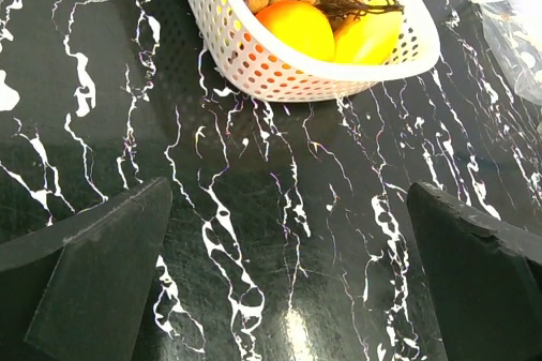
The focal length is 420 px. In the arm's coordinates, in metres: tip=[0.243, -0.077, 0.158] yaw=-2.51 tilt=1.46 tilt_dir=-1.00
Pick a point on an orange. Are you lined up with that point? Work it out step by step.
Orange: at (298, 24)
Spot straight below the gripper: (165, 281)
Error right in the picture ≈ 0.050 m
Error up in the picture ≈ 0.188 m
Picture right, in the arm's axes = (cos(yaw), sin(yaw)) = (cos(-2.51), sin(-2.51)) = (-0.807, -0.590)
Picture up, in the arm's axes = (-sin(yaw), cos(yaw)) = (0.590, -0.807)
Move = error right × picture right + error up × picture up = 0.050 × (-0.807, -0.590) + 0.188 × (0.590, -0.807) = (0.071, -0.181) m
New position = tip + move = (0.243, -0.077) + (0.071, -0.181) = (0.314, -0.258) m
Length of the move = √(0.071² + (-0.181)²) = 0.194 m
Lined up (within 0.02 m)? 0.194 ≥ 0.02, so no
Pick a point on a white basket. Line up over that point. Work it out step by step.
White basket: at (260, 64)
Spot straight below the gripper: (165, 281)
Error right in the picture ≈ 0.028 m
Error up in the picture ≈ 0.150 m
Picture right, in the arm's axes = (cos(yaw), sin(yaw)) = (cos(-2.51), sin(-2.51)) = (-0.807, -0.590)
Picture up, in the arm's axes = (-sin(yaw), cos(yaw)) = (0.590, -0.807)
Move = error right × picture right + error up × picture up = 0.028 × (-0.807, -0.590) + 0.150 × (0.590, -0.807) = (0.066, -0.138) m
New position = tip + move = (0.243, -0.077) + (0.066, -0.138) = (0.309, -0.215) m
Length of the move = √(0.066² + (-0.138)²) = 0.153 m
Lined up before moving (within 0.02 m)? 0.153 ≥ 0.02, so no
